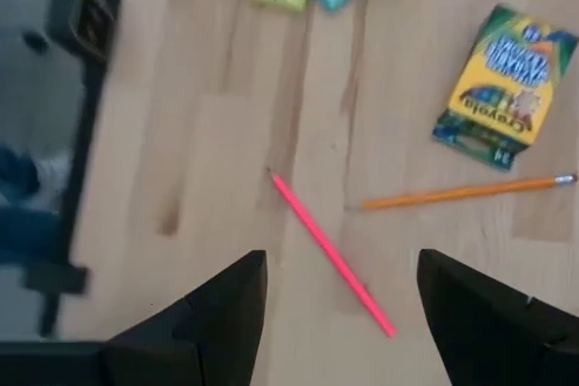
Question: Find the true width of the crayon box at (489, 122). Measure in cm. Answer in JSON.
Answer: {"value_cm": 7.1}

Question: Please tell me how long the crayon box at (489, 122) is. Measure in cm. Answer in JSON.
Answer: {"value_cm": 11.7}

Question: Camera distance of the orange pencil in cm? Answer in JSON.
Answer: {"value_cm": 31.6}

